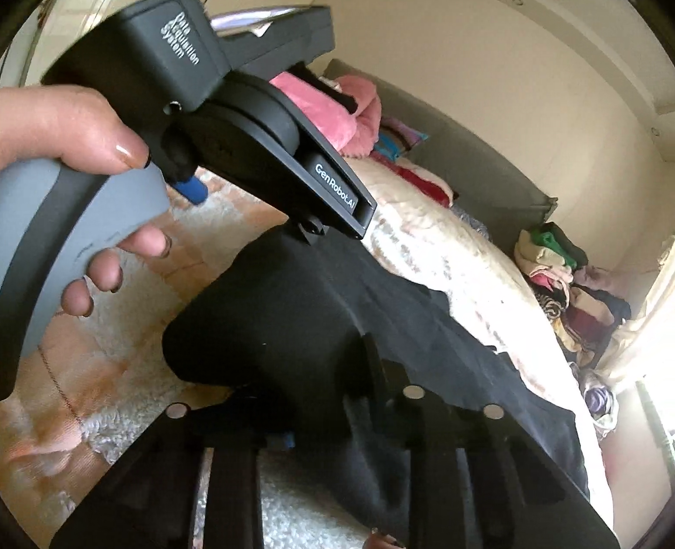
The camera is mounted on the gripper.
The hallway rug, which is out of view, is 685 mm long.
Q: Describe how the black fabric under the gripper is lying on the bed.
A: It is spread out across the bed, with its near end lifted and bunched up.
Q: From the camera, how far is the grey headboard at [490, 170]? A rough figure will do.
A: Approx. 160 centimeters.
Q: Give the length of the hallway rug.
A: 685 mm
Q: point [481, 80] vs the black garment at [301, 318], which is further away
A: Point [481, 80].
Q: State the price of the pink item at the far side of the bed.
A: Can't tell from the photo.
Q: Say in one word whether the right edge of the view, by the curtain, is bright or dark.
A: Bright
